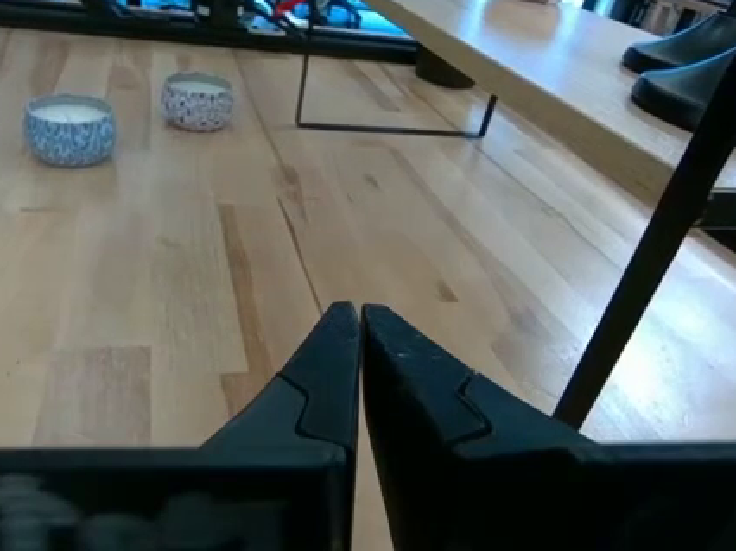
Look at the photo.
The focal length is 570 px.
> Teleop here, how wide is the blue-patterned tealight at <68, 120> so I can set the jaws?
~2.3 inches
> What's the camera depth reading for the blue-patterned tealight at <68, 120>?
~15.1 inches
